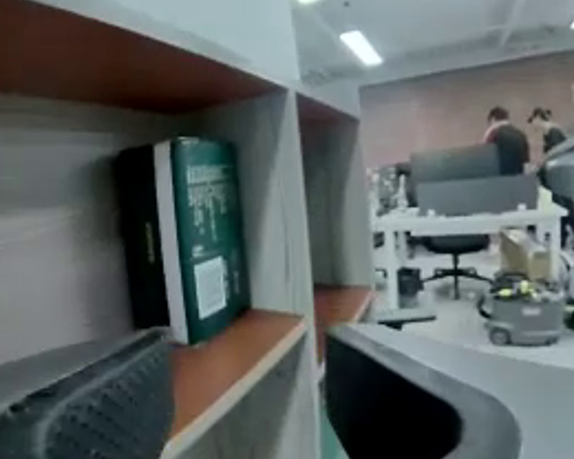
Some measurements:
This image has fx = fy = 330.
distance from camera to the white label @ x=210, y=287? About 0.27 meters.
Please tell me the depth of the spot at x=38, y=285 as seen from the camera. About 0.21 meters.
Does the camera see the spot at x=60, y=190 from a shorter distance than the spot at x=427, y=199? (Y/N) Y.
